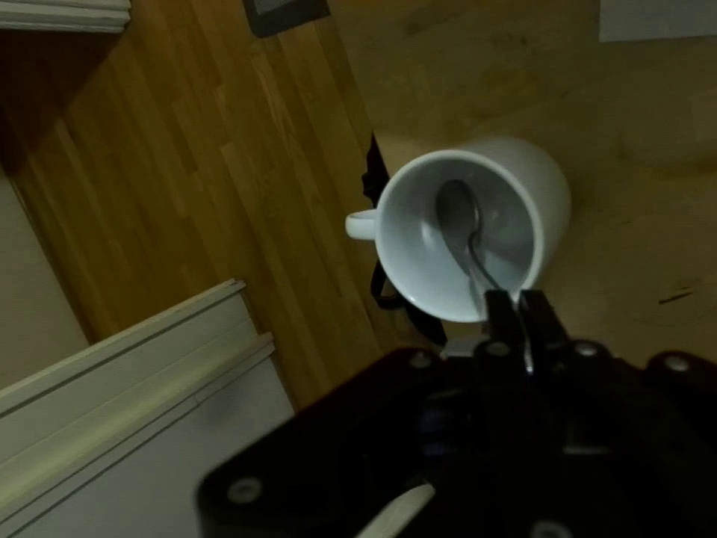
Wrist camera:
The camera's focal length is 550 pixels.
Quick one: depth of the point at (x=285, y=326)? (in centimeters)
roughly 173.3 cm
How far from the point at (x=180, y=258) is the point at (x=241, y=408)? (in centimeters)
roughly 56.2 cm
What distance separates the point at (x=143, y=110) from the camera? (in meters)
roughly 1.753 m
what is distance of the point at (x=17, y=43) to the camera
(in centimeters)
roughly 194.9 cm
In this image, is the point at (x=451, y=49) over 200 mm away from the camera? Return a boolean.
true
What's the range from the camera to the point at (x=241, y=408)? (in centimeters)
roughly 164.7 cm
